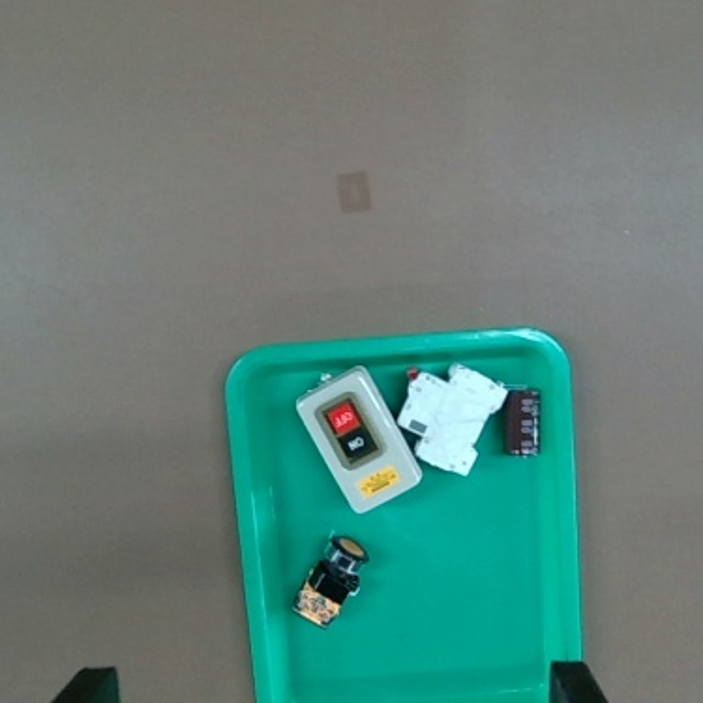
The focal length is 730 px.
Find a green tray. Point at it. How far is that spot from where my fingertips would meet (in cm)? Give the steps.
Where the fingertips would meet: at (339, 678), depth ≈ 16.4 cm
Green tray: at (439, 653), depth ≈ 60.5 cm
Ahead = object depth - fingertip depth = 60.5 - 16.4 = 44.1 cm
Right of the fingertips ≈ 5.6 cm
Down from the fingertips ≈ 14.6 cm
Total distance = sqrt(ahead^2 + right^2 + down^2) = sqrt(44.1^2 + 5.6^2 + 14.6^2) = 46.8 cm
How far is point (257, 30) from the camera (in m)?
0.545
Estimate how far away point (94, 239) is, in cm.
56.3
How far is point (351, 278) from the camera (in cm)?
56.8
